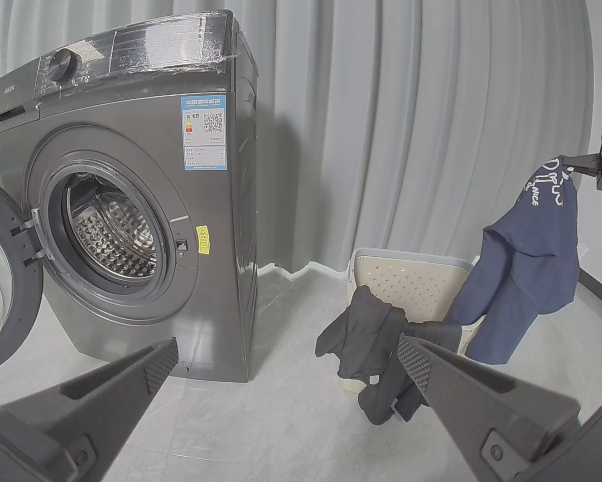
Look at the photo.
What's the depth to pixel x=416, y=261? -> 66.9 centimeters
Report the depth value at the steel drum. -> 59.2 centimeters
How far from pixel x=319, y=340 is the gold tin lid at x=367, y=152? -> no gold tin lid in view
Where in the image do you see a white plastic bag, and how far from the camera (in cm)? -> not in the image
